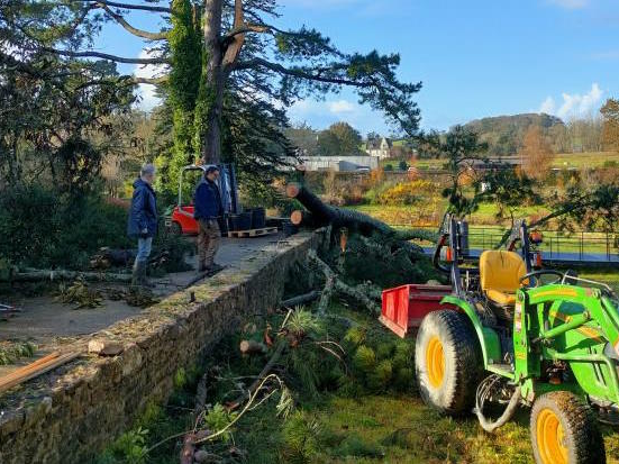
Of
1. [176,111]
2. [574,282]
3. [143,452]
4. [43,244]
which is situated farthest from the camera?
[176,111]

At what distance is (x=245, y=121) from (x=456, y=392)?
83.9ft

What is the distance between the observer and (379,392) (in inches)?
309

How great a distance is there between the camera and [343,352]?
7.99m

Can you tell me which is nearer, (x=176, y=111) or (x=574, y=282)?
(x=574, y=282)

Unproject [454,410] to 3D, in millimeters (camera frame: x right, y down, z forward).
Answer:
(1353, 1669, 6736)

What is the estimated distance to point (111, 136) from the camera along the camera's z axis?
15.0m

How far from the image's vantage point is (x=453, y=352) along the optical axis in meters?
6.68

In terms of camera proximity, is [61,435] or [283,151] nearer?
[61,435]

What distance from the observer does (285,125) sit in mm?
31738

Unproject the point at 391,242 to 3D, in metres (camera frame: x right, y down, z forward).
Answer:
(1.90, 0.23, 16.73)

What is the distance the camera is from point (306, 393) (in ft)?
24.4

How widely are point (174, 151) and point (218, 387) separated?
19.8m

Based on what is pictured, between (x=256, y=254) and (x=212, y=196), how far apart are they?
150cm

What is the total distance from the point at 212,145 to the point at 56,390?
67.7 feet

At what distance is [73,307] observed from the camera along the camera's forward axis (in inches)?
362

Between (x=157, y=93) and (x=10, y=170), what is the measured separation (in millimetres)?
21833

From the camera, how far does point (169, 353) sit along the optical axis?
6.47 m

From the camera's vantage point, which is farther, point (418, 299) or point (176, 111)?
point (176, 111)

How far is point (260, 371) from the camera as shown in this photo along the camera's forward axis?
24.4 feet

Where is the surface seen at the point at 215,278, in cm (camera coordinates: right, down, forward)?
(-126, 61, 955)

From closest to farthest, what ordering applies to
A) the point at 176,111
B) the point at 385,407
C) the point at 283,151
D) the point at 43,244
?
the point at 385,407 < the point at 43,244 < the point at 176,111 < the point at 283,151

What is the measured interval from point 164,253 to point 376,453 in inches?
296
